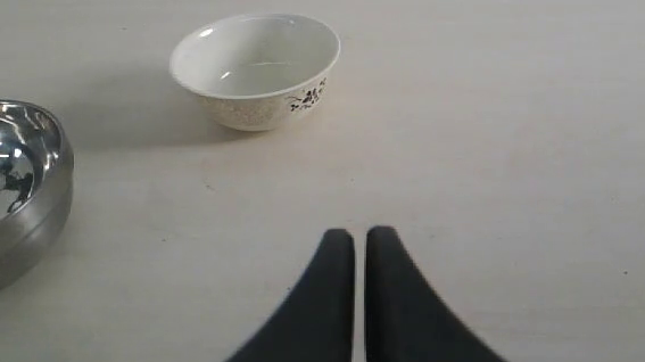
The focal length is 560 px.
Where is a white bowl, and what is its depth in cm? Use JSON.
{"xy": [256, 70], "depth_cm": 47.3}
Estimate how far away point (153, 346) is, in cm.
28.5
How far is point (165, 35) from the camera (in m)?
0.556
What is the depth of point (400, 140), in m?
0.414
